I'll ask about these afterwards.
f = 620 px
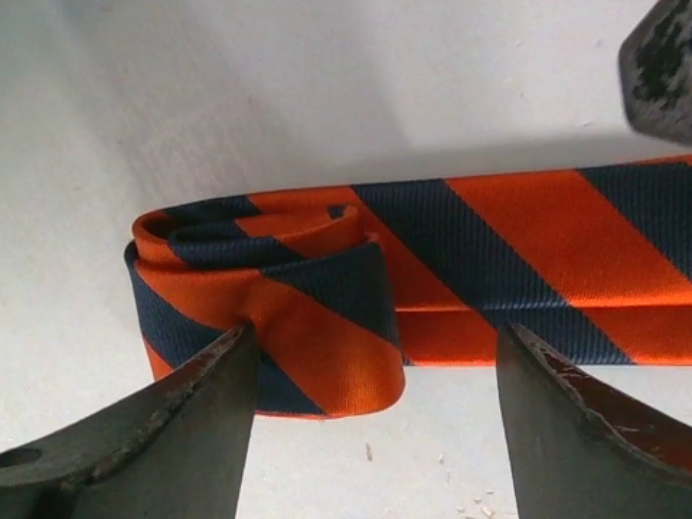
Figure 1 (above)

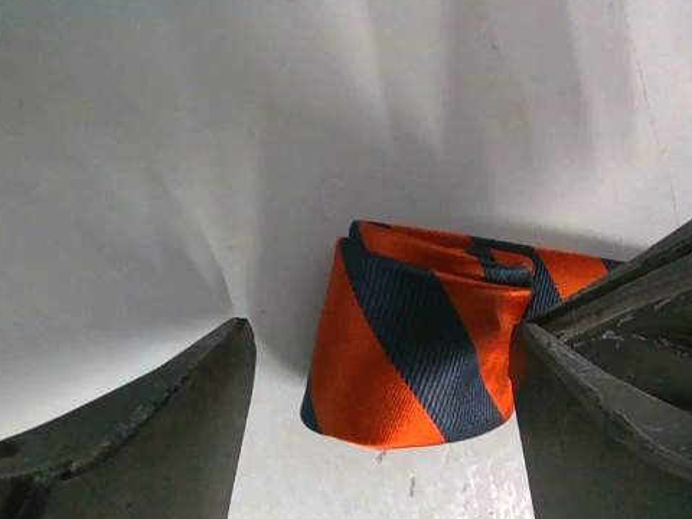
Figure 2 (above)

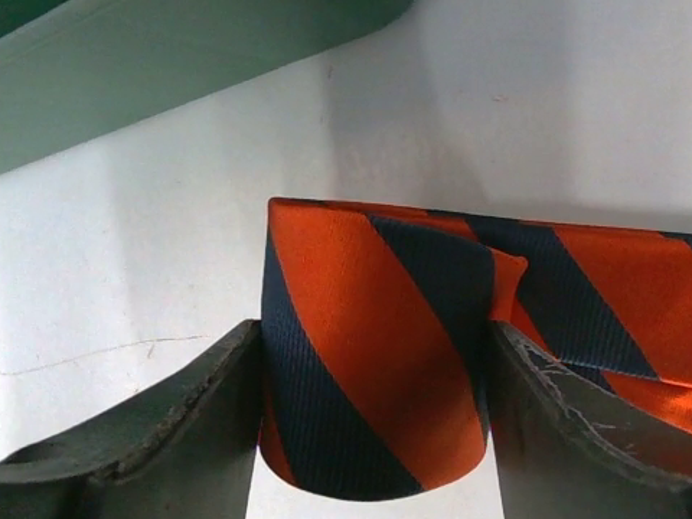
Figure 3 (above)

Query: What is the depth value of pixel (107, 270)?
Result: roughly 26 centimetres
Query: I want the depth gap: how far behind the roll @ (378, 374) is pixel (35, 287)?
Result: roughly 17 centimetres
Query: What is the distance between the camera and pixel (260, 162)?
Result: roughly 21 centimetres
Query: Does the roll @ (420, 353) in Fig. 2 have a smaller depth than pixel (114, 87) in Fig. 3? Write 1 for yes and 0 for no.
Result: 1
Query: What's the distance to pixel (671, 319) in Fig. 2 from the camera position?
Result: roughly 15 centimetres
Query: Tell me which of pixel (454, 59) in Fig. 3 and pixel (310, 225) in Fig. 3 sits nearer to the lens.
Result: pixel (310, 225) in Fig. 3
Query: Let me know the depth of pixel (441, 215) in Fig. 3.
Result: roughly 17 centimetres
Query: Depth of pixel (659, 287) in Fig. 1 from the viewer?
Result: roughly 14 centimetres
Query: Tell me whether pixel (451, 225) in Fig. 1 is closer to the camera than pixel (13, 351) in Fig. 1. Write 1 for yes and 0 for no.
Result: 1
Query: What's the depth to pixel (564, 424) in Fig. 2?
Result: roughly 10 centimetres
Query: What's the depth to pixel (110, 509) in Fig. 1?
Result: roughly 7 centimetres
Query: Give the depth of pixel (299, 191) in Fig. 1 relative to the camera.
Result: roughly 17 centimetres
